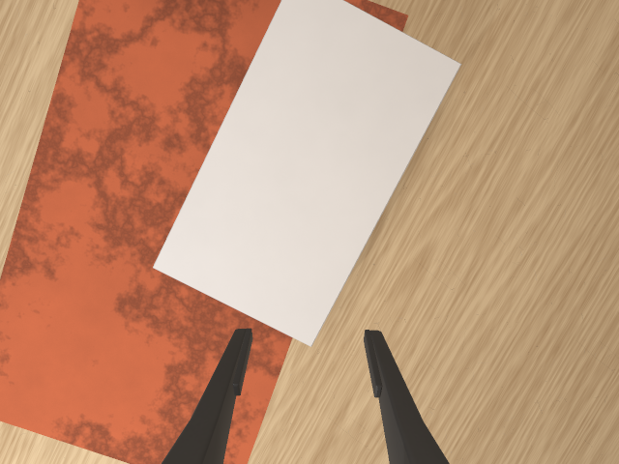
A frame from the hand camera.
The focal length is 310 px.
**Question:** For this image, determine the depth of the surface at (361, 83).
**Answer:** approximately 20.3 centimetres

**Question:** How far does the hand have to reach forward to get level with the box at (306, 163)?
**Answer:** approximately 12.6 centimetres

**Question:** How far ahead of your fingertips is the surface at (158, 159), counting only the way the gripper faces?
**Answer:** approximately 17.2 centimetres

**Question:** Compute the up-down displacement of the box from the gripper's pointing axis in the gripper's own frame.
**Answer:** 2.6 centimetres up

